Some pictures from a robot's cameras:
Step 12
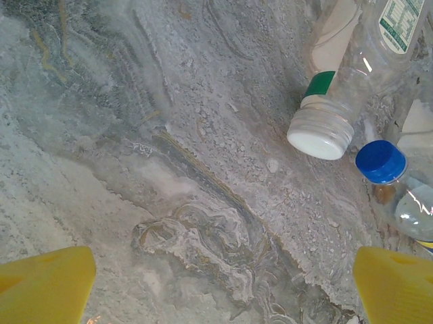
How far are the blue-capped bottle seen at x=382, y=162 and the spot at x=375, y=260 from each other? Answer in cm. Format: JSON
{"estimate_cm": 13.0}
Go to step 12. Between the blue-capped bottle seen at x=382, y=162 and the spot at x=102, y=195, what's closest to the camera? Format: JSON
{"estimate": "spot at x=102, y=195"}
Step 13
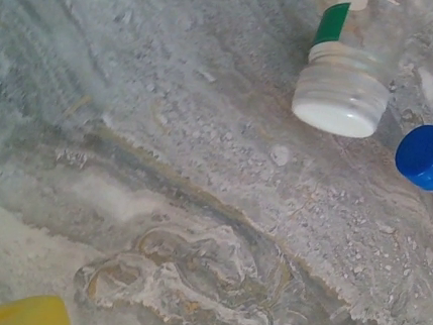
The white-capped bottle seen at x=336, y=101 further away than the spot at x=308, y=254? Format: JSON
{"estimate": false}
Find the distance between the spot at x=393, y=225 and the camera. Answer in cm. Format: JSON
{"estimate_cm": 22.6}
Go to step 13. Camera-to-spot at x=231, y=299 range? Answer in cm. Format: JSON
{"estimate_cm": 19.1}
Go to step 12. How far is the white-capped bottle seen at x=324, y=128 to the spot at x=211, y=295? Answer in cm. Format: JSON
{"estimate_cm": 13.5}
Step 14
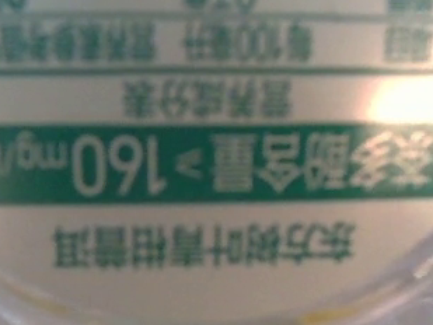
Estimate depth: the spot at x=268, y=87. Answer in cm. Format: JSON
{"estimate_cm": 6.0}
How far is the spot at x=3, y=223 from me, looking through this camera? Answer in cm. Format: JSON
{"estimate_cm": 5.5}
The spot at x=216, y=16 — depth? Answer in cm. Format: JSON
{"estimate_cm": 5.8}
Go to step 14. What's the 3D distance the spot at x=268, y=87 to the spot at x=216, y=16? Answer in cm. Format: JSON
{"estimate_cm": 0.9}
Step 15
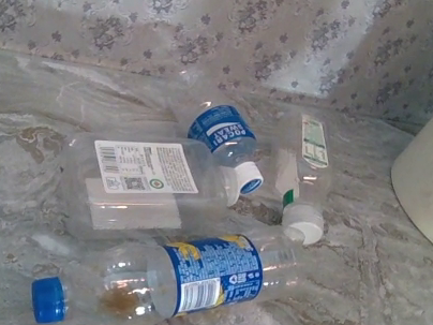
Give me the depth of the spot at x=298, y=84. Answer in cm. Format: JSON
{"estimate_cm": 66.3}
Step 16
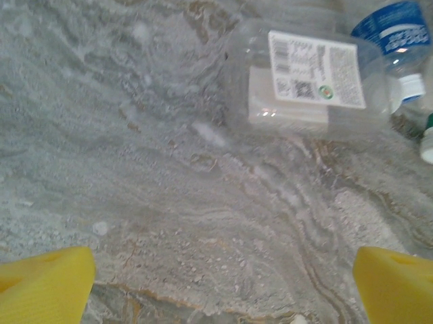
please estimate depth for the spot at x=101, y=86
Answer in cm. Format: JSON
{"estimate_cm": 21.7}
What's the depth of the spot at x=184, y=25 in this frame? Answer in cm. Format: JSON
{"estimate_cm": 25.0}
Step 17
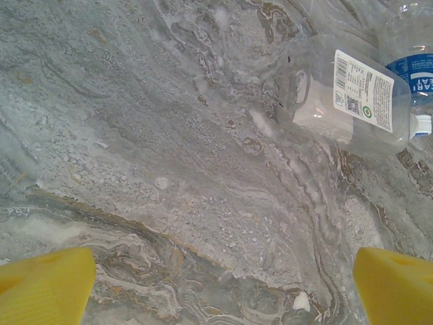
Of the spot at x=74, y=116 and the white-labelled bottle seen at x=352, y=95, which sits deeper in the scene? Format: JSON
{"estimate": "white-labelled bottle seen at x=352, y=95"}
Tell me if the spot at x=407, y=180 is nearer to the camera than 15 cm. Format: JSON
{"estimate": false}
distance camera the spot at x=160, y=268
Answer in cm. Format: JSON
{"estimate_cm": 20.6}
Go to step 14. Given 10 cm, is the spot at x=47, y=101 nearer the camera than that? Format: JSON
{"estimate": true}
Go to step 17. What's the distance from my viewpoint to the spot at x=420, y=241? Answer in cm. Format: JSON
{"estimate_cm": 34.6}
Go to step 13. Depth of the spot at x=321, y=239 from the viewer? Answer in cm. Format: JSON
{"estimate_cm": 20.8}
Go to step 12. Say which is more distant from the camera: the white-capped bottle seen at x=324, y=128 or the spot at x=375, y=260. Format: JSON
{"estimate": "white-capped bottle seen at x=324, y=128"}
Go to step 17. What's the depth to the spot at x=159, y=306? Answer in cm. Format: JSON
{"estimate_cm": 20.2}
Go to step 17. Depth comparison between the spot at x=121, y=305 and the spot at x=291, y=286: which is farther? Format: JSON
{"estimate": "spot at x=291, y=286"}
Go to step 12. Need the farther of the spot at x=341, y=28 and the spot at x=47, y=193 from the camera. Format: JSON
{"estimate": "spot at x=341, y=28"}
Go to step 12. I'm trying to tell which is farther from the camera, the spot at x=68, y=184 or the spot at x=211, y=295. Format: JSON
{"estimate": "spot at x=211, y=295"}
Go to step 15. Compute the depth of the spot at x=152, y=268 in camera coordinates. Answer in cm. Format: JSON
{"estimate_cm": 30.3}
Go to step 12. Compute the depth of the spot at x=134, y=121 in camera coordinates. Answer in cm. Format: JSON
{"estimate_cm": 15.8}
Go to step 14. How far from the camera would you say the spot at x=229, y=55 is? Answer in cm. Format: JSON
{"estimate_cm": 5.8}
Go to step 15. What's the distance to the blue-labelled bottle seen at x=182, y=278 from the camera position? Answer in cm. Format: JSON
{"estimate_cm": 29.9}
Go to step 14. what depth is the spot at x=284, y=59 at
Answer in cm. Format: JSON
{"estimate_cm": 5.9}
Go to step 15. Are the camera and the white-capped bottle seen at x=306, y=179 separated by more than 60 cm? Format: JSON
{"estimate": false}
